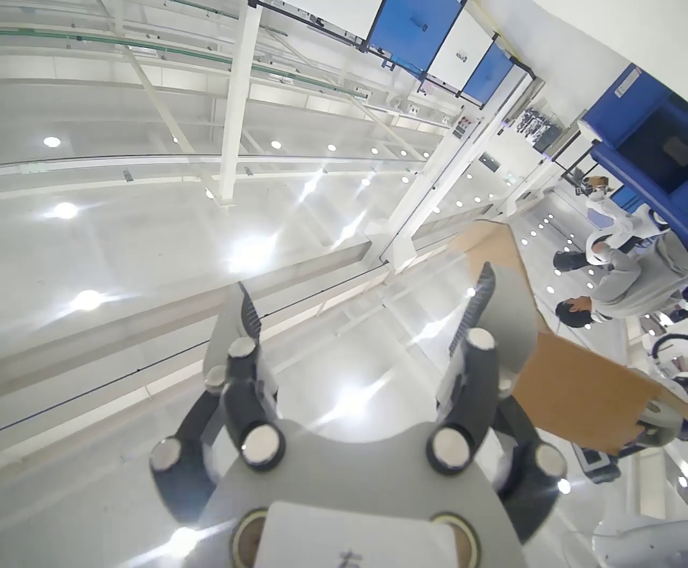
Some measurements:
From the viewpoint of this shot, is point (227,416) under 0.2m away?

Yes

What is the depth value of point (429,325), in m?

Roughly 4.45m.

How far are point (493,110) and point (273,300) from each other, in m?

Just about 5.19m.

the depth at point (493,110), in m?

4.66m.

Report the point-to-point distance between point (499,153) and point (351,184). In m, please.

Around 3.59m.

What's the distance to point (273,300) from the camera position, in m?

Point (273,300) sits about 4.04m away.

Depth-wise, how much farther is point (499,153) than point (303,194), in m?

Something like 1.07m.

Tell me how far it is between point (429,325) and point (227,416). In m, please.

It's about 4.70m.

